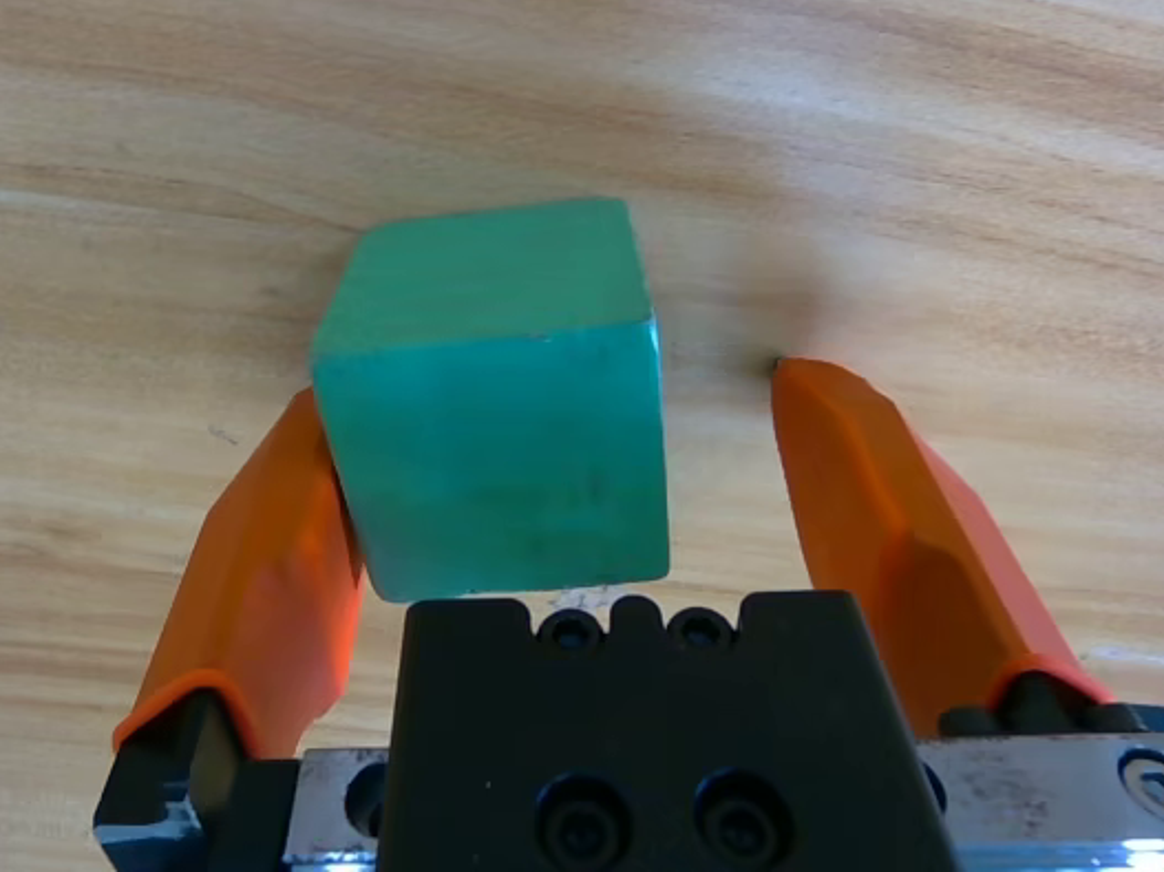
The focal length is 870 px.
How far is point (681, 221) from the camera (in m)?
0.134
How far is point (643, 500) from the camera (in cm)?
11.0
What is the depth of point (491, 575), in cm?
11.6
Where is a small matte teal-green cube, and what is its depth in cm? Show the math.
Pixel: (484, 358)
Endpoints: (323, 418), (659, 384)
Span in pixels = sqrt((659 - 323)^2 + (418 - 384)^2) = 338 px
Real span ≈ 4.0 cm
Depth = focal length * real span / span in pixels = 870 * 4.0 / 338 = 10.3 cm
